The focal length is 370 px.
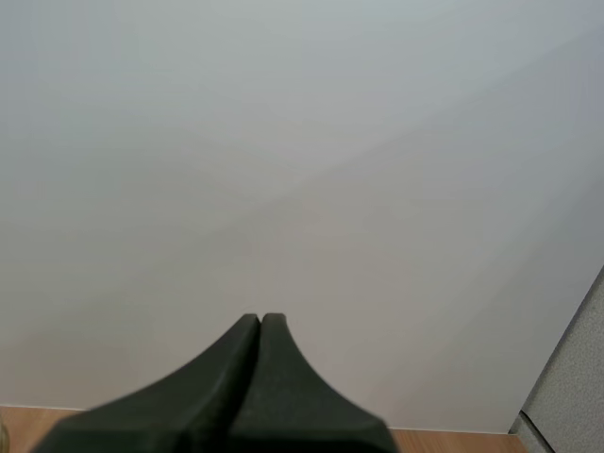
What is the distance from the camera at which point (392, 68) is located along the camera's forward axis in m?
0.324

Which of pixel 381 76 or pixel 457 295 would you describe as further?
pixel 457 295

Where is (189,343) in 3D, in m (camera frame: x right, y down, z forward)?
(-0.142, 0.141, 0.451)

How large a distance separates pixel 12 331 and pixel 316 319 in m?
0.361

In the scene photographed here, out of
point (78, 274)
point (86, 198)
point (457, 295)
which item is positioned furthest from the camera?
point (457, 295)

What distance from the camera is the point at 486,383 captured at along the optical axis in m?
0.511

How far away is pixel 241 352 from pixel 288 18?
299 millimetres

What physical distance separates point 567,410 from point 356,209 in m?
0.400

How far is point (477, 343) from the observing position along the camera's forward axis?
476mm

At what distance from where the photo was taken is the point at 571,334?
1.553 feet

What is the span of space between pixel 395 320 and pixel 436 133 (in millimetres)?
228

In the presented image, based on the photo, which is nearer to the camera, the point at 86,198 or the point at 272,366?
the point at 272,366

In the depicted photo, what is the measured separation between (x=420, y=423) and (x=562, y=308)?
0.255 meters

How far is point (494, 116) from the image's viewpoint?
1.139 feet

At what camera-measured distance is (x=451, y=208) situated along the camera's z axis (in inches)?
15.28

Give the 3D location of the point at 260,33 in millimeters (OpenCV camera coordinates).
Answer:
(-37, -167, 308)

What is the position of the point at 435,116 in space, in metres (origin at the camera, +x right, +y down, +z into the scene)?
(0.124, -0.108, 0.344)

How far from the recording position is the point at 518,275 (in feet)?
1.419

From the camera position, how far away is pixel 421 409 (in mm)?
523

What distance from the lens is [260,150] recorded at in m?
0.351

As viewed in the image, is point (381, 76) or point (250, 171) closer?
point (381, 76)

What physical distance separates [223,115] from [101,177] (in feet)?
0.447

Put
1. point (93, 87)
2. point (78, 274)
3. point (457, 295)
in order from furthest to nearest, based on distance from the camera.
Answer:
point (457, 295), point (78, 274), point (93, 87)
